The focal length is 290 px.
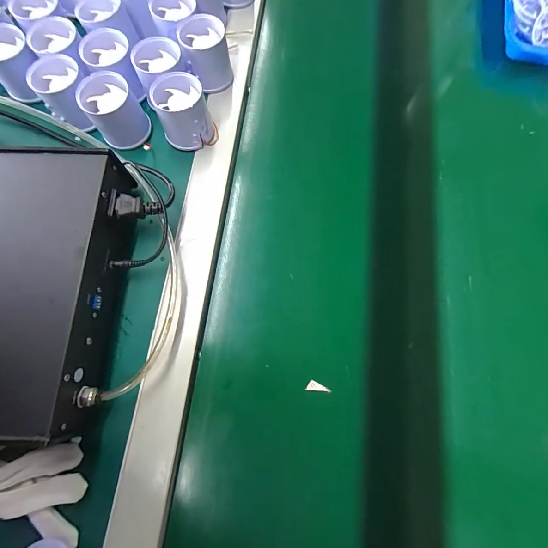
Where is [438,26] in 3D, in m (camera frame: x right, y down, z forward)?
(0.493, -0.743, 0.882)

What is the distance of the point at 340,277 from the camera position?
114.2 cm

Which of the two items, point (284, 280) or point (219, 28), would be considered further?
point (284, 280)

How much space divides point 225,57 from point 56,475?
43.1cm

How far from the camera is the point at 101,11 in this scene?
0.334 m

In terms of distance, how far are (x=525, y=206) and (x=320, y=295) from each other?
73.0 cm

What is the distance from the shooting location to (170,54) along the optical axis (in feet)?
1.065

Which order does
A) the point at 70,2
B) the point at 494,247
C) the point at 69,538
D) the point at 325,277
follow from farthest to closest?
the point at 325,277
the point at 494,247
the point at 70,2
the point at 69,538

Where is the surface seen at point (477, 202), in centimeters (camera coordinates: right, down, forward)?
(42.2, -14.9, 61.3)

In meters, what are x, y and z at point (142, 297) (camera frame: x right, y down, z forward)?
(-0.131, 0.024, 0.293)

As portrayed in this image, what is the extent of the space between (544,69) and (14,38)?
65.4cm

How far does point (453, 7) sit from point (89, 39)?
977mm

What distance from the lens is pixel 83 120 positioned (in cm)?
32.5

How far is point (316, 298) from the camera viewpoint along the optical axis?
1.204 metres

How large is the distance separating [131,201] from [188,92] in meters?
0.139

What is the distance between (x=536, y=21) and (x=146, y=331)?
0.588m

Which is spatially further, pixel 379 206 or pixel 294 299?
pixel 294 299

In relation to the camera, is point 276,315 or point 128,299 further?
point 276,315

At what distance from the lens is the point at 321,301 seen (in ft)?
3.960

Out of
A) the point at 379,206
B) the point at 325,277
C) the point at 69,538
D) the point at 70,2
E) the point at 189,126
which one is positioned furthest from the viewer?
the point at 325,277

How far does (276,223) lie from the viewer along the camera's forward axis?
137.7 cm

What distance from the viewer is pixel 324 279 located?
1.170 metres

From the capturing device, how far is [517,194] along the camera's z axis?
21.45 inches
